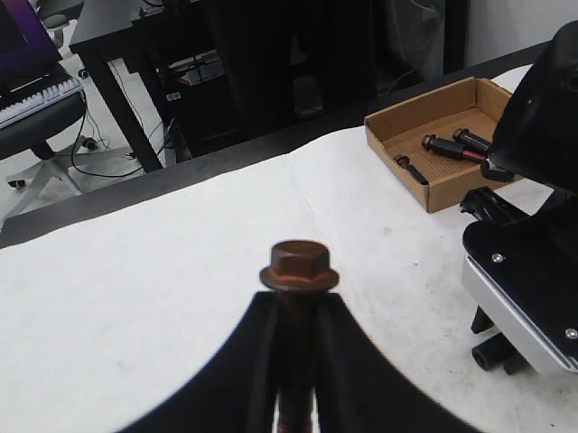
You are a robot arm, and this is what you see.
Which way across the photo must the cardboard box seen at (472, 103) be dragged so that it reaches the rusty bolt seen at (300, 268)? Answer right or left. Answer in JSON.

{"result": "left"}

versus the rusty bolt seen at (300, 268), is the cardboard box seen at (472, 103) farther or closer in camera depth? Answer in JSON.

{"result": "farther"}

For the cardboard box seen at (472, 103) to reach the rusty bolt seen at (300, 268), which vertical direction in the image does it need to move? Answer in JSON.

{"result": "down"}

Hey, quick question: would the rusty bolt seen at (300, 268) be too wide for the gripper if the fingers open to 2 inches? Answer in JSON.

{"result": false}

